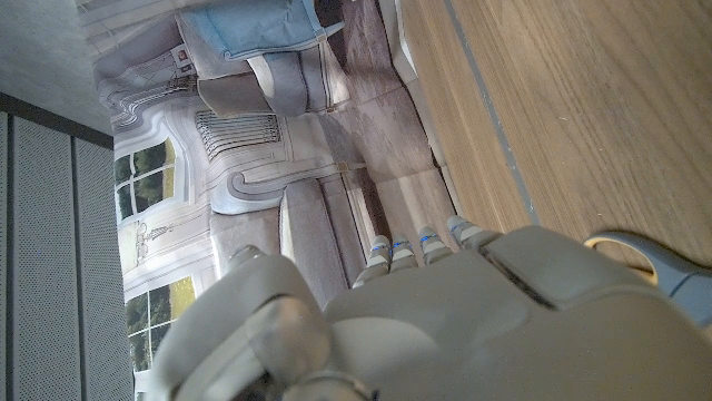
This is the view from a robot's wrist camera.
what is distance of the point at (223, 26) to the camera Maybe 644 mm.
Can you tell how far the point at (160, 56) is from the camera? The depth is 701 mm.
I want to know how far the point at (368, 62) is from the point at (601, 65). Best guess: 576 mm.
Quick check: how far is the point at (448, 187) from the point at (160, 56)? I'd say 859 mm.
Which one is more distant from the lens: the point at (345, 189) or the point at (490, 40)? It's the point at (345, 189).
Give me the depth of the point at (601, 65). Maybe 174 mm.
distance camera the point at (368, 62) The camera is 661 mm from the point at (368, 62).
1200 mm: is the point at (448, 187) farther than that from the camera? Return a boolean. false
